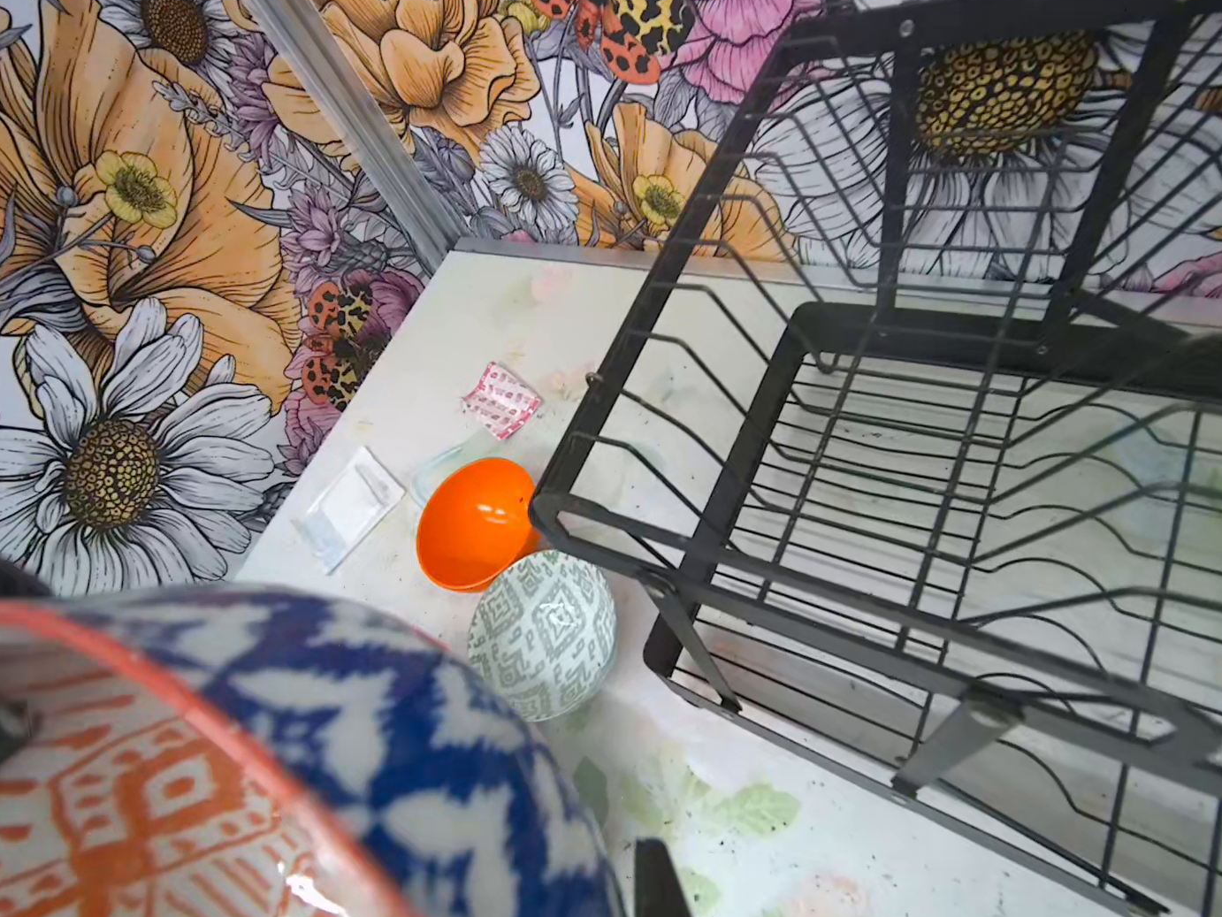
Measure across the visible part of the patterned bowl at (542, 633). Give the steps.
True size ~ 11.2 cm
Edges: (496, 580), (600, 683)
Apparent size = sqrt((600 - 496)**2 + (683 - 580)**2) = 146 px
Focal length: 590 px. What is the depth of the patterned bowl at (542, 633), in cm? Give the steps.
Depth = focal length * true size / apparent size = 590 * 11.2 / 146 = 45.3 cm
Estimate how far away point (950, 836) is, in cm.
33.1
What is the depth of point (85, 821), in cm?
10.1
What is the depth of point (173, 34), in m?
0.55
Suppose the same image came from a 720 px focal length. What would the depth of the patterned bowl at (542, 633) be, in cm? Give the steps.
Depth = focal length * true size / apparent size = 720 * 11.2 / 146 = 55.2 cm
